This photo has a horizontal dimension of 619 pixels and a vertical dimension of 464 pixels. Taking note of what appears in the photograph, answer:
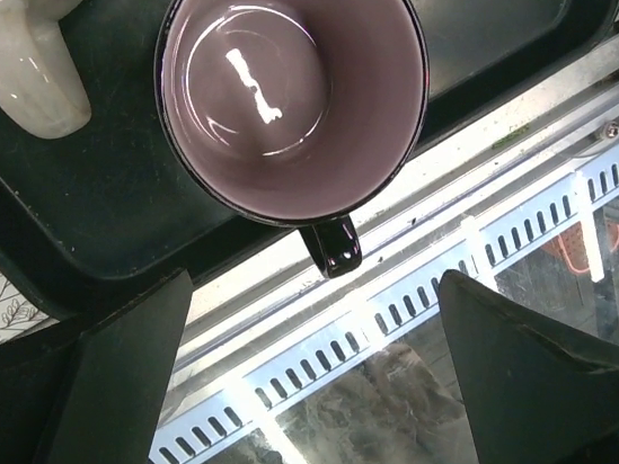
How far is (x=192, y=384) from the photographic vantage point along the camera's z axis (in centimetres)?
25.6

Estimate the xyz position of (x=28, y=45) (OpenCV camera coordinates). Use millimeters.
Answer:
(-77, -51, 120)

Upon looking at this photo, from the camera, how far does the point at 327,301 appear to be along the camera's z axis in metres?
0.265

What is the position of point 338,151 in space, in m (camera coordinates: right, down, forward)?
(0.012, -0.034, 0.183)

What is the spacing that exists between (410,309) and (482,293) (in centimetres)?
17.3

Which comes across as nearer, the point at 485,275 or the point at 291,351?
the point at 291,351

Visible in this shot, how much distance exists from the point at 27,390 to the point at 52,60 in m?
0.100

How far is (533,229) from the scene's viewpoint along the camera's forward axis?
0.968ft

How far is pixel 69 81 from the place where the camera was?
0.478 ft

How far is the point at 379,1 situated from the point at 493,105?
0.116 meters

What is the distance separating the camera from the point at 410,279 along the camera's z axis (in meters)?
0.278

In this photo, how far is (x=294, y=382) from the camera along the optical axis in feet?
0.910

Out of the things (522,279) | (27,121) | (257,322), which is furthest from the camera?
(522,279)

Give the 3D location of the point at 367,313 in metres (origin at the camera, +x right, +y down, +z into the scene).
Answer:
(0.036, 0.052, 0.277)

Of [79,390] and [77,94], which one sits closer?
[79,390]

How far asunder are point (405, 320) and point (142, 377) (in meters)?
0.205

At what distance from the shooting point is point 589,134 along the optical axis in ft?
0.932

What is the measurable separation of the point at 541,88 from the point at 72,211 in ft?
0.895

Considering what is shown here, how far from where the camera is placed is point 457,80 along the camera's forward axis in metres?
0.242

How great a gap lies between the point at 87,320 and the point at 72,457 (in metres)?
0.029

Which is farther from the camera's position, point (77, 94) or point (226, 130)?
point (226, 130)

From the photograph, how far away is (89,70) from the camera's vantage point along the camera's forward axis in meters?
0.191

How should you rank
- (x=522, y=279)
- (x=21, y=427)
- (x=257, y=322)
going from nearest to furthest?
1. (x=21, y=427)
2. (x=257, y=322)
3. (x=522, y=279)
